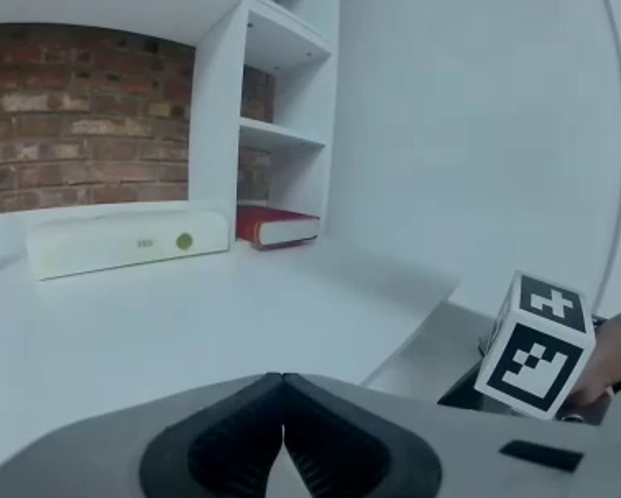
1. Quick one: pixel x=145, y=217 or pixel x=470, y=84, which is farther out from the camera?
Pixel x=470, y=84.
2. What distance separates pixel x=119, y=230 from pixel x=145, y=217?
0.084 m.
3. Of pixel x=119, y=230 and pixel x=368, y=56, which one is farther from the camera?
Pixel x=368, y=56.
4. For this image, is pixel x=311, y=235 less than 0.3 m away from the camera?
No.
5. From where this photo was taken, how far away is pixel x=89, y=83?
0.399 m.
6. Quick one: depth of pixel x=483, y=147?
0.641 m.
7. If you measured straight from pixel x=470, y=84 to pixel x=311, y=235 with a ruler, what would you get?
0.682 m.
